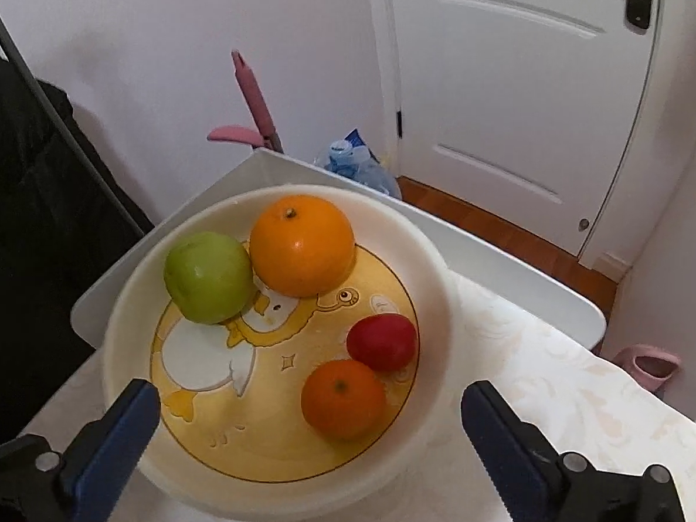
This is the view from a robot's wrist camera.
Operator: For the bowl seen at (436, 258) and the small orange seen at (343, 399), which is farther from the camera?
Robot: The bowl
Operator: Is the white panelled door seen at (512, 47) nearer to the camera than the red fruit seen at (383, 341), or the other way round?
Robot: The red fruit
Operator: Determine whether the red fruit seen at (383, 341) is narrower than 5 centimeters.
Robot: Yes
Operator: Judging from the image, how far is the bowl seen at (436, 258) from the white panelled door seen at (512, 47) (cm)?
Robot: 91 centimeters
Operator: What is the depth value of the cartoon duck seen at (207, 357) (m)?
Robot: 0.20 meters
